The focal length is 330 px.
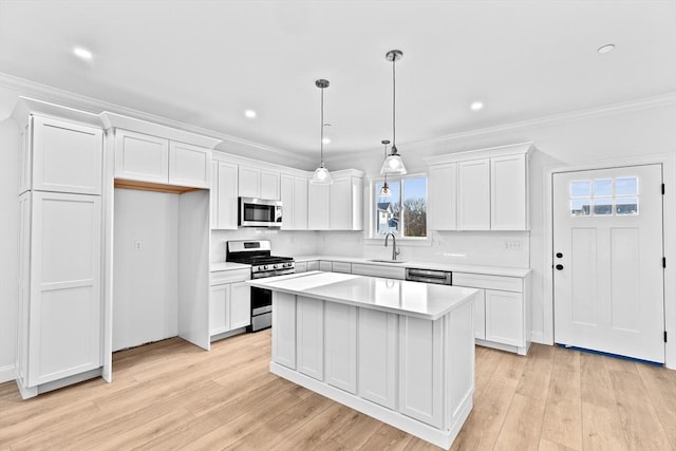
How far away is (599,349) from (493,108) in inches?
115

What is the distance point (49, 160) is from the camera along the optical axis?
2725mm

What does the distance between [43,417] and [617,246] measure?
215 inches

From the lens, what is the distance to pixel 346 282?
3025 mm

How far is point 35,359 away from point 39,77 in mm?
2419

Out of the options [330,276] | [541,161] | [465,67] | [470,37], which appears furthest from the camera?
[541,161]

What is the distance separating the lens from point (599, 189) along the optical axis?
12.1 ft

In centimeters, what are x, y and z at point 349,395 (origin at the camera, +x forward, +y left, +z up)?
(256, -9, -132)

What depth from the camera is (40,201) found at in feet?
8.83

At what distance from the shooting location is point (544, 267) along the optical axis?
3.99 m

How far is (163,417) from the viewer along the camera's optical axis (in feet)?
7.99

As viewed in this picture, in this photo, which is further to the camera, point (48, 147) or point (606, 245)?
point (606, 245)

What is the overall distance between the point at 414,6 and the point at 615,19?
51.9 inches

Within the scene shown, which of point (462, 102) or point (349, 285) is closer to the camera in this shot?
point (349, 285)

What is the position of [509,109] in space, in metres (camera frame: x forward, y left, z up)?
(3.68, -1.92, 1.30)

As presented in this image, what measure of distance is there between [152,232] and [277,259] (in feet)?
5.29

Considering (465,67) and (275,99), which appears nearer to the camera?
(465,67)

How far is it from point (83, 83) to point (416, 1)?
3.00 m

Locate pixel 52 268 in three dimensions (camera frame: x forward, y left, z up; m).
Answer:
(2.76, 2.39, -0.36)

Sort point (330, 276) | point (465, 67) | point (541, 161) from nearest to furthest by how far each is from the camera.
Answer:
point (465, 67), point (330, 276), point (541, 161)

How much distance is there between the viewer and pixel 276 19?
2117mm

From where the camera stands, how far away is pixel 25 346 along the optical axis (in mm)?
2688

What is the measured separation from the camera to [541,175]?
402 cm
